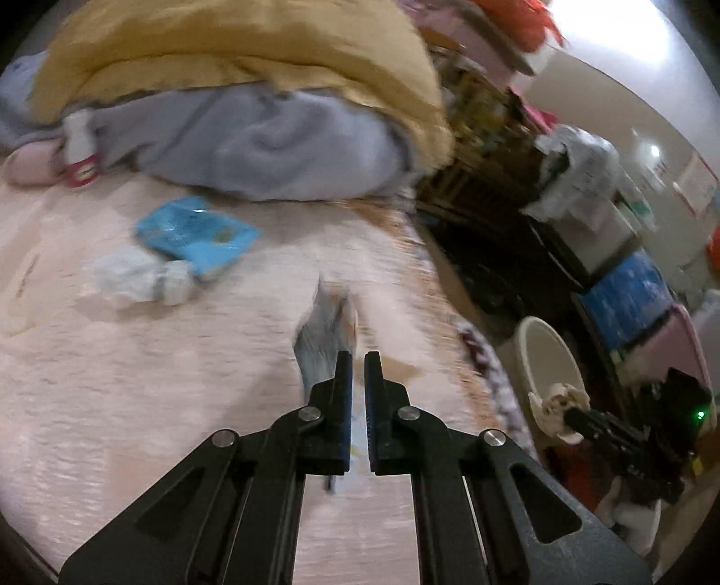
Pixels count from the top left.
Operator: Pixel (127, 213) or pixel (451, 207), which one's closer?
[1] pixel (451, 207)
[2] pixel (127, 213)
Robot: [2] pixel (127, 213)
Operator: How far back from the lens is pixel (560, 198)?
[1] 52.4 inches
[2] 86.2 inches
[3] 31.8 inches
Robot: [3] 31.8 inches
Operator: What is the true 3D distance from pixel (306, 246) to pixel (288, 153)?
[1] 1.4 inches
[2] 7.1 inches
[3] 4.2 inches
[4] 2.5 inches
Robot: [3] 4.2 inches
